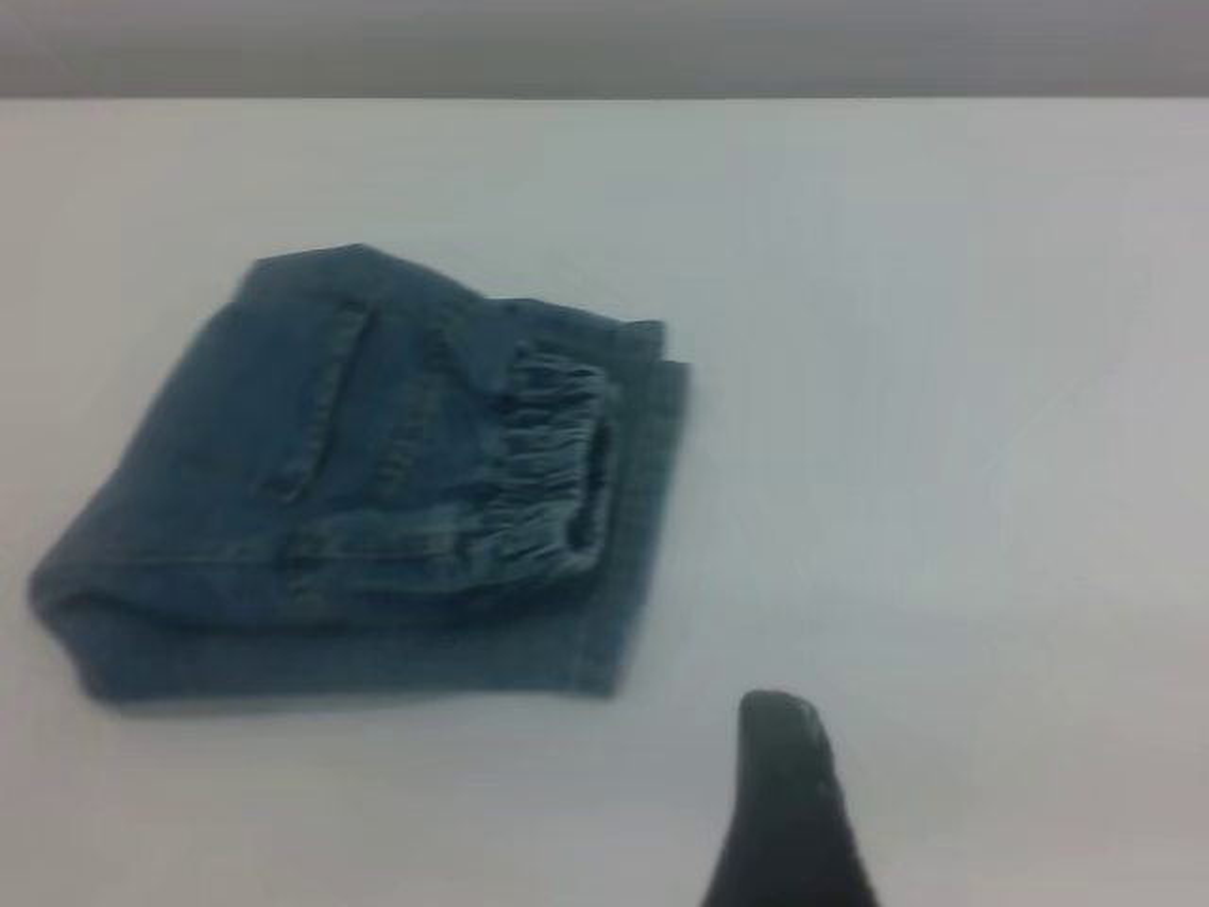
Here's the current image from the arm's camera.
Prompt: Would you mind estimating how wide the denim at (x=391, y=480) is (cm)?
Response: 26.4 centimetres

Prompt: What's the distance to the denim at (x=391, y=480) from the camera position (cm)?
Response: 52.7 centimetres

